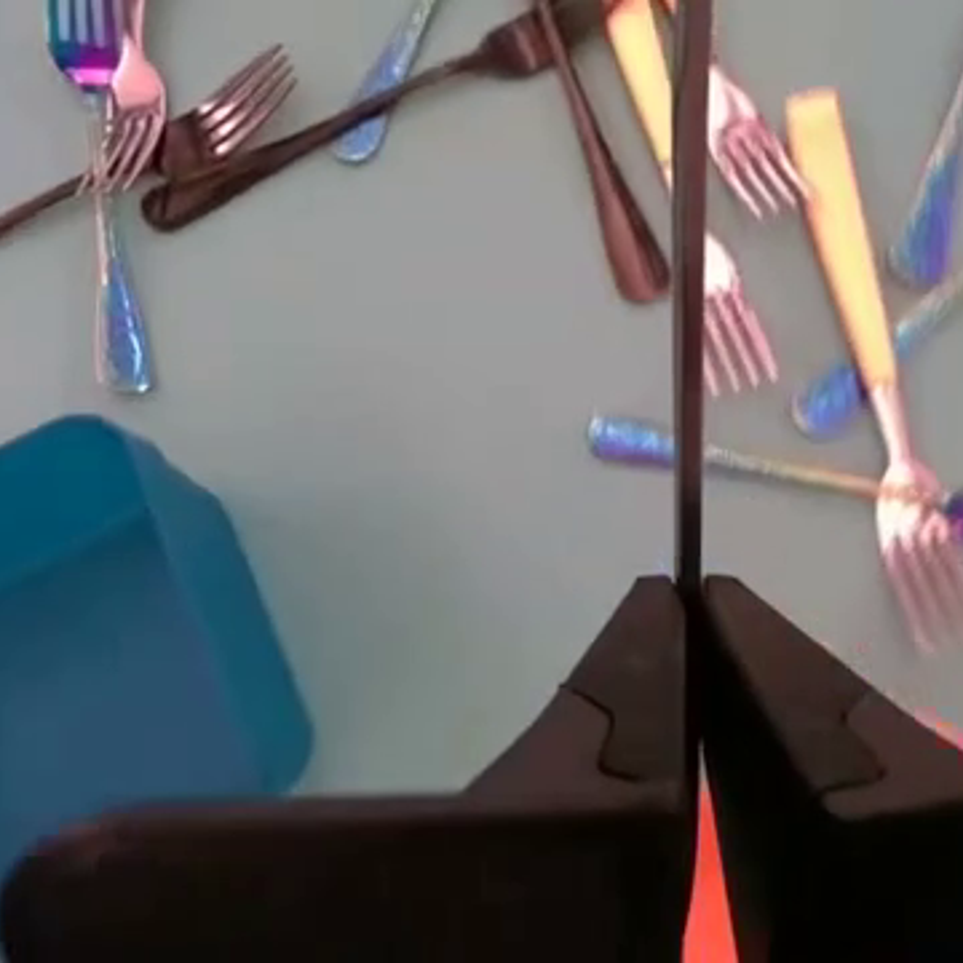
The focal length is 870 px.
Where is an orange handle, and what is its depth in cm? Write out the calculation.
Location: (814, 105)
Opposite edges: (806, 91), (877, 385)
Apparent size = √((877 - 806)² + (385 - 91)²) = 302 px
Real size ≈ 11.4 cm
Distance = focal length · real size / apparent size = 870 · 11.4 / 302 = 32.8 cm
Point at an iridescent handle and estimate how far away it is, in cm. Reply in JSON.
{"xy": [357, 145], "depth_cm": 32.9}
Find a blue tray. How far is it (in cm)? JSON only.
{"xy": [22, 670], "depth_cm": 29.9}
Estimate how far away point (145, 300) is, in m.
0.323
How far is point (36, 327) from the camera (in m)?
0.323
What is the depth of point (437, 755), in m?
0.291
